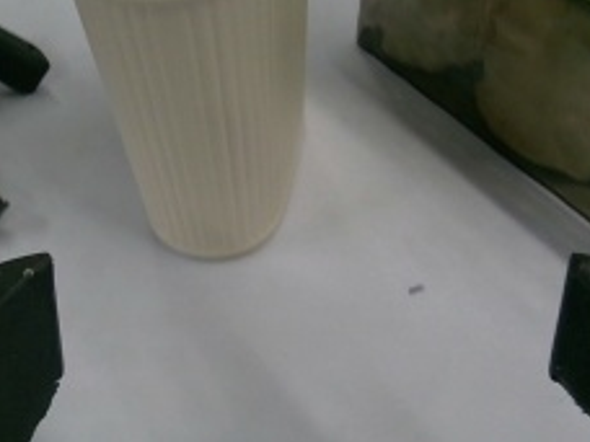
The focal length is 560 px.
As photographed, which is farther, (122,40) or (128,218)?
(128,218)

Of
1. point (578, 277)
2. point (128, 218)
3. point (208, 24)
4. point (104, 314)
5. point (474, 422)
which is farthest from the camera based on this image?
point (128, 218)

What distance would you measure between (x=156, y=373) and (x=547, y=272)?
5.77 inches

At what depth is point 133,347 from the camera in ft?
0.639

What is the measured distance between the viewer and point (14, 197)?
233mm

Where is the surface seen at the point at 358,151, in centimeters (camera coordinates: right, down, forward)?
(2.7, -3.0, 24.8)

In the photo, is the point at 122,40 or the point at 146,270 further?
the point at 146,270

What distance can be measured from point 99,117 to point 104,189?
4.4 centimetres

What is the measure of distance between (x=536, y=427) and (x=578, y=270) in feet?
0.373

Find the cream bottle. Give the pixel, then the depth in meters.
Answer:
[192,89], 0.154 meters

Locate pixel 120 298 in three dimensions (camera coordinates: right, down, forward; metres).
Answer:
(-0.066, 0.029, 0.206)

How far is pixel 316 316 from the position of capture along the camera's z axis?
203mm

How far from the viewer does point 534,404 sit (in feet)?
0.609

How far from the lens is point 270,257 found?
21.7cm

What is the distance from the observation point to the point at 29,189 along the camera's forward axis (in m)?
0.235

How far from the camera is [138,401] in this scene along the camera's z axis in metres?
0.184

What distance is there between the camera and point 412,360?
0.194 metres

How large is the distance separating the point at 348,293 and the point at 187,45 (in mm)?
107
